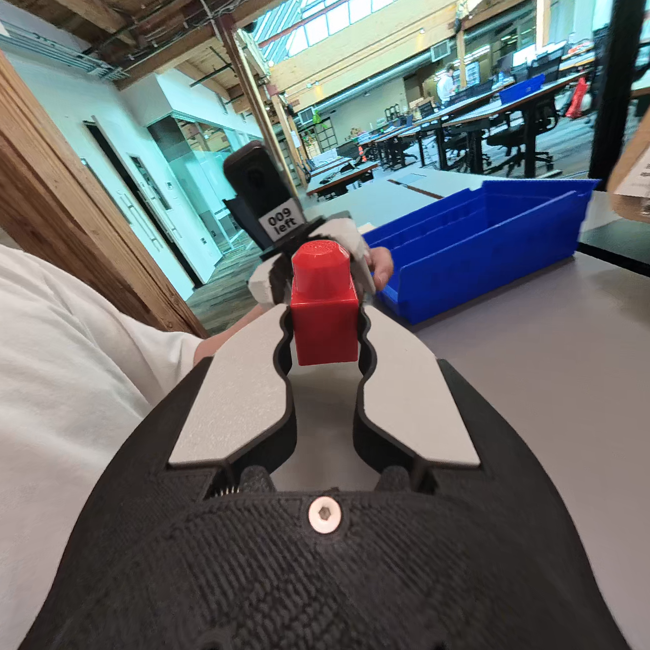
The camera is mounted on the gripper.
Looking at this photo, is the spot at (x=131, y=287) or the spot at (x=3, y=622) farther from where the picture was taken? spot at (x=131, y=287)
Need depth of the spot at (x=117, y=36) from the camera. I need it in centimeters. 341.2
which of the spot at (x=636, y=634) and the spot at (x=632, y=448) does the camera see from farther away spot at (x=632, y=448)
Depth to the spot at (x=625, y=521), please. I need it in centimeters. 17.4
In this picture, how far from the camera is the spot at (x=638, y=510)? I need it in centimeters. 17.5
